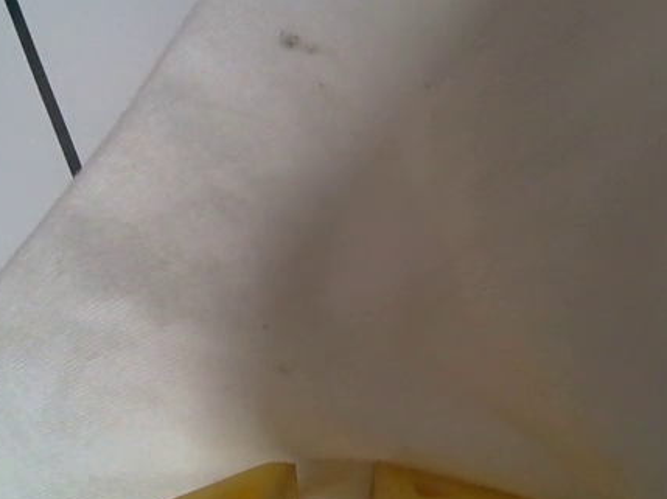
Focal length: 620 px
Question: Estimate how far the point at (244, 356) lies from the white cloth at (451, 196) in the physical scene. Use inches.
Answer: 1.9 in

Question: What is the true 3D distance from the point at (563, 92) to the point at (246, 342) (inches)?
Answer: 2.6 in

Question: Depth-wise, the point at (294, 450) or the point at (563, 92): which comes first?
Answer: The point at (563, 92)

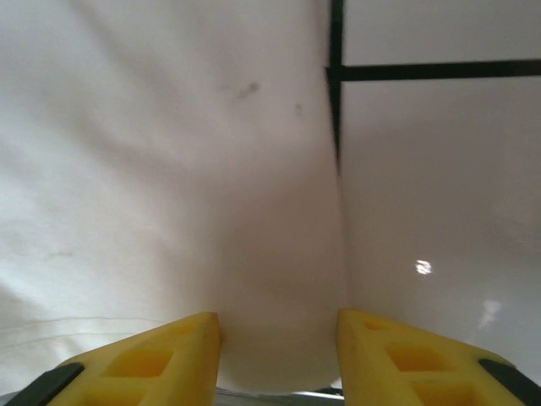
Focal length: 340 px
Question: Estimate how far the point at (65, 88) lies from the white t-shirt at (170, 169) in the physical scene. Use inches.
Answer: 1.6 in

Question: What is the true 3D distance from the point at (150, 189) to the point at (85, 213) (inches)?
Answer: 1.0 in

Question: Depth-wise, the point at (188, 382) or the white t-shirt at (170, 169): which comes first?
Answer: The point at (188, 382)

